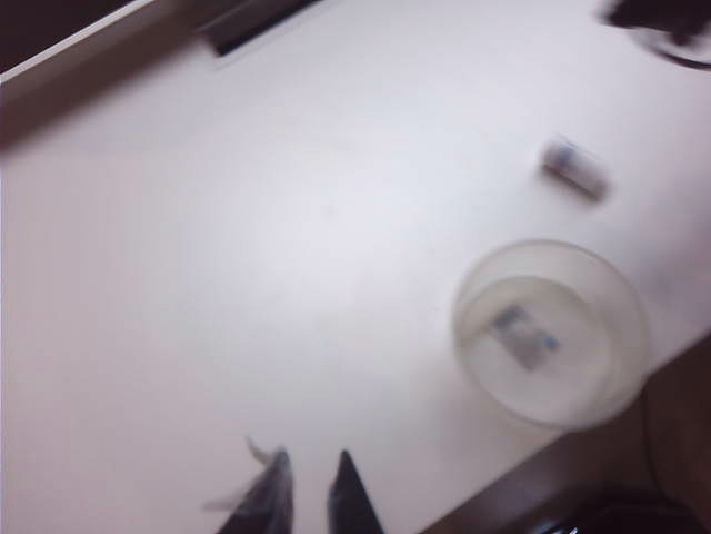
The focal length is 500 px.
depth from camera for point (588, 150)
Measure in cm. 54.3cm
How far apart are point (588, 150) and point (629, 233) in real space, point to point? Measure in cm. 10.0cm
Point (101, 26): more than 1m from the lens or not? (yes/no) no
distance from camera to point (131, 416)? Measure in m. 0.495m
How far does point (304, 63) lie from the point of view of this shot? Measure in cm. 61.8cm
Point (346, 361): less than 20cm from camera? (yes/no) no
